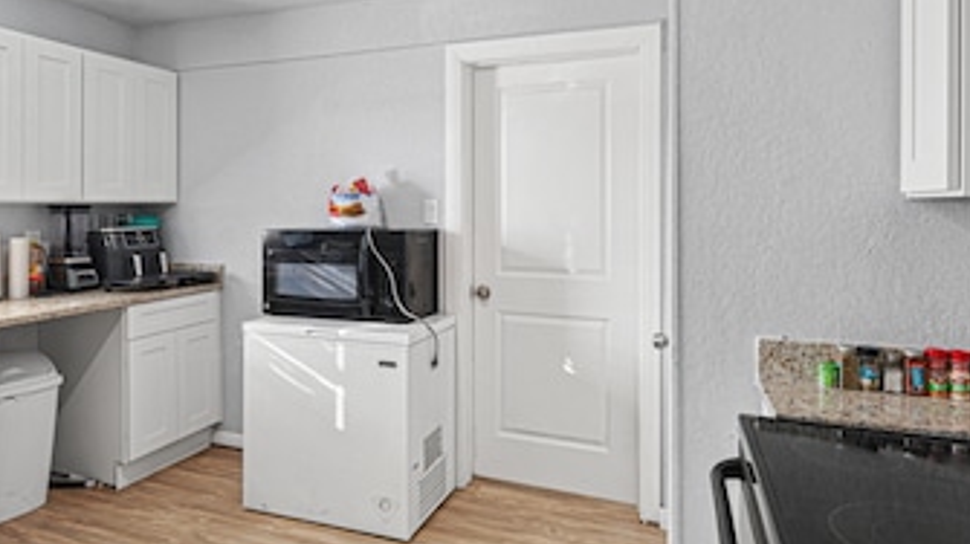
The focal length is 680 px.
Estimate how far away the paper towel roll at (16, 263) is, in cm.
316.6
